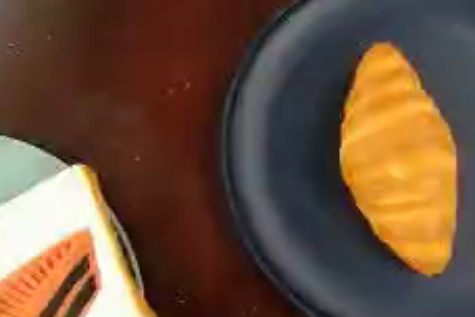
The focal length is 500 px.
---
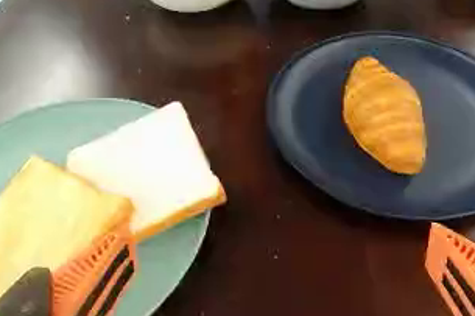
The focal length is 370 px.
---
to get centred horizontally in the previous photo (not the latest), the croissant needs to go left.
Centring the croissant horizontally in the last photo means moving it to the left.
